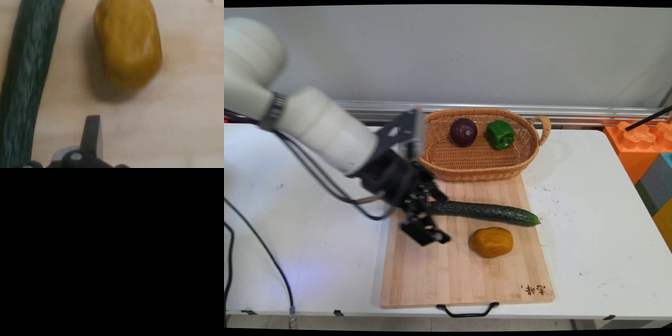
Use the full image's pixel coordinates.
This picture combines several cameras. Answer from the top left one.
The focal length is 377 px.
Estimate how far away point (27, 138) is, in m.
0.31
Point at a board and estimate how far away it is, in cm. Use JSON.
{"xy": [201, 98], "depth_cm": 35.3}
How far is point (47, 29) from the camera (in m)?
0.34
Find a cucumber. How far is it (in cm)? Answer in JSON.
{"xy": [29, 72], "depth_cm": 32.0}
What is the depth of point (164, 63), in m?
0.37
